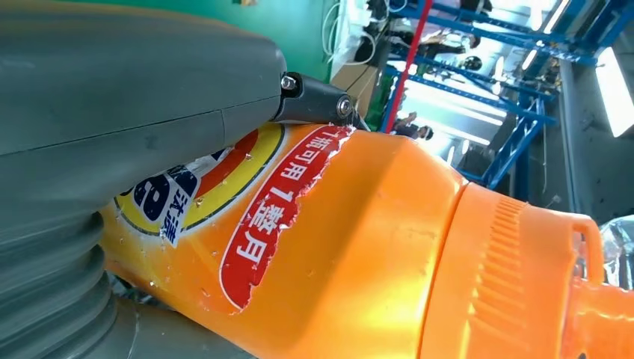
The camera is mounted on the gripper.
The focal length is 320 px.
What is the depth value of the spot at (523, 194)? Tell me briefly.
The distance between the lens and the spot at (523, 194) is 335.7 centimetres.
